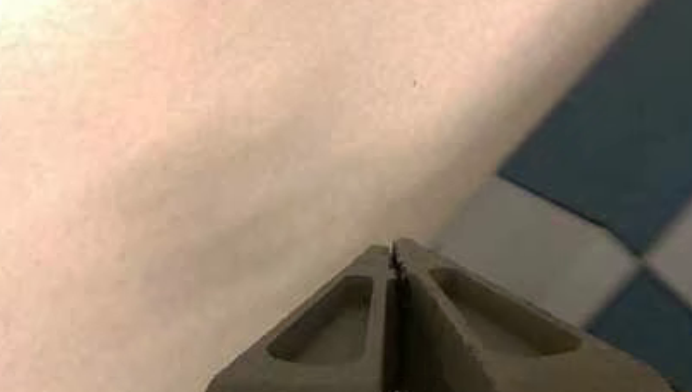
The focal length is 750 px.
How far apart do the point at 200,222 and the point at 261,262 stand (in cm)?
2.1

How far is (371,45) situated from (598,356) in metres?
0.136

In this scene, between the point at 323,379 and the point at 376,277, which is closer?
the point at 323,379

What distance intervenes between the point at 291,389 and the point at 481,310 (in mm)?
35

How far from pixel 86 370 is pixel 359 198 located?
0.308ft

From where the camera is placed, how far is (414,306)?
119mm

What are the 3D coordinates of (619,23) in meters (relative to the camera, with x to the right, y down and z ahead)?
(0.079, -0.050, 0.212)

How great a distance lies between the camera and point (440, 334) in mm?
104

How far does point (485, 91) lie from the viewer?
213 millimetres

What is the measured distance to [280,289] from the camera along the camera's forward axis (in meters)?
0.219

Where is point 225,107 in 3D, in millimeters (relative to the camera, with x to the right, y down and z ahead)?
(-34, -25, 209)

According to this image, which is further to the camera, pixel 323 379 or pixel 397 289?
pixel 397 289

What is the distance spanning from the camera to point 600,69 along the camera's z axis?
20.9cm

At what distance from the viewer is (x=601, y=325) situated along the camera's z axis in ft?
0.499

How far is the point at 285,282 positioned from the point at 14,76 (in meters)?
0.096

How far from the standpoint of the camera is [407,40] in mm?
210

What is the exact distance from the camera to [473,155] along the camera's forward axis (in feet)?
0.709

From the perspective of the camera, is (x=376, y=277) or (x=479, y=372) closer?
(x=479, y=372)

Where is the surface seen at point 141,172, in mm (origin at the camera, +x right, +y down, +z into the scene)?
(-58, -7, 211)

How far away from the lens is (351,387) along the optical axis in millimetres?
84

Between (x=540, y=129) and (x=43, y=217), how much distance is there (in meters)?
0.144
